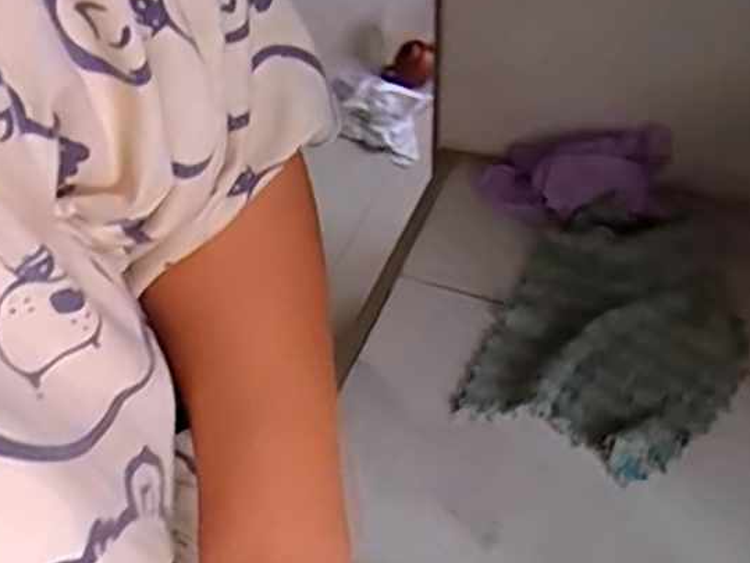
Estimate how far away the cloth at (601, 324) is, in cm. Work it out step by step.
Edges: (674, 211), (574, 446)
Real span ≈ 16.6 cm
Span in the image = √((674 - 574)² + (446 - 211)²) = 255 px
Focal length ≈ 850 px
Depth = focal length × real span / span in the image = 850 × 16.6 / 255 = 55.3 cm
